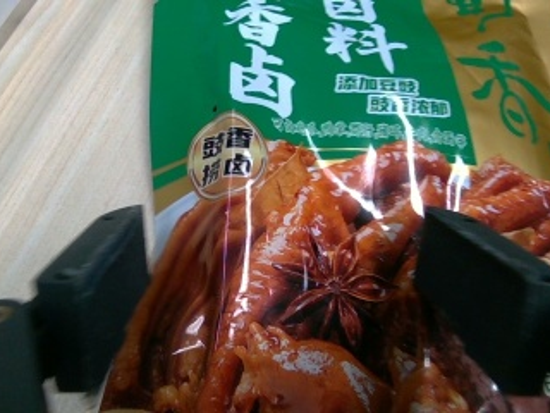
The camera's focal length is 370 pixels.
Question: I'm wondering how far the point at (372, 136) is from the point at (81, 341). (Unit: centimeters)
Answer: around 8.9 centimeters

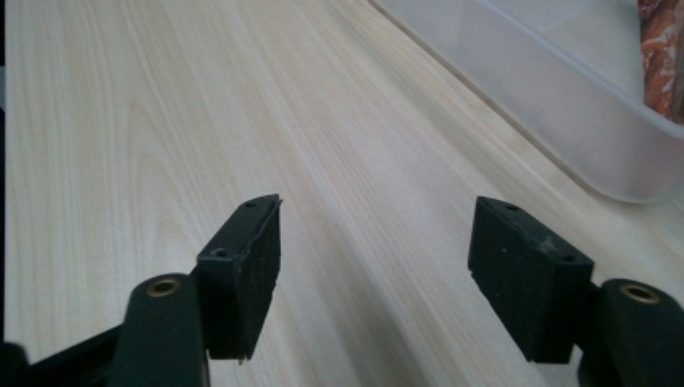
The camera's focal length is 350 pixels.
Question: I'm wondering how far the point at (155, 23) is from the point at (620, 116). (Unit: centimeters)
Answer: around 27.3 centimeters

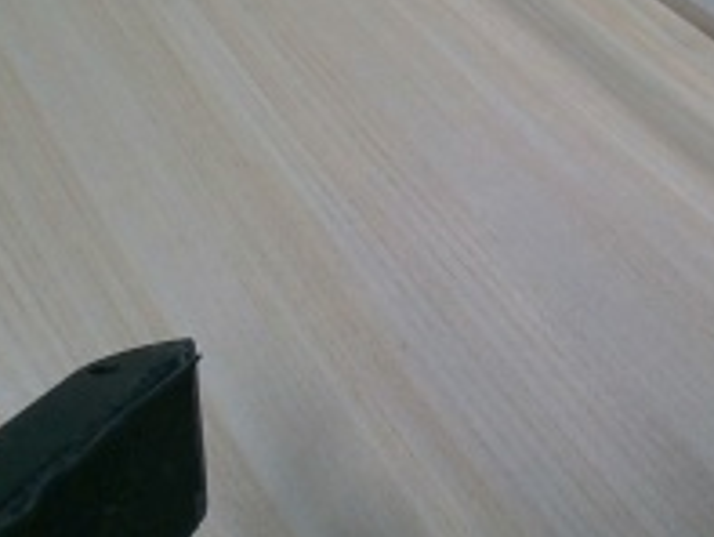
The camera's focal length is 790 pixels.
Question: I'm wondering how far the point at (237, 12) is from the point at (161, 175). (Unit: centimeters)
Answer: around 4.9 centimeters

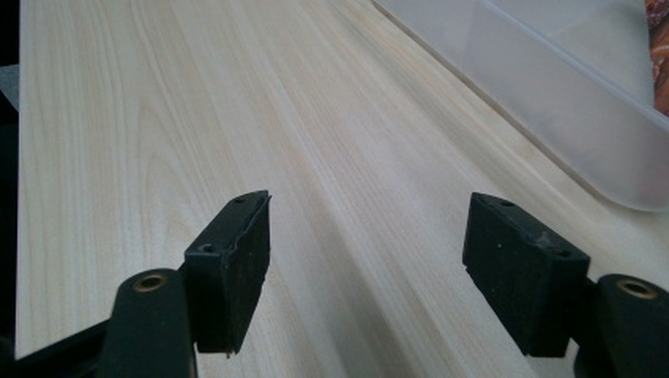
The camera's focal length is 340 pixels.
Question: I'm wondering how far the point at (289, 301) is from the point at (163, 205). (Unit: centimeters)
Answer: around 8.0 centimeters

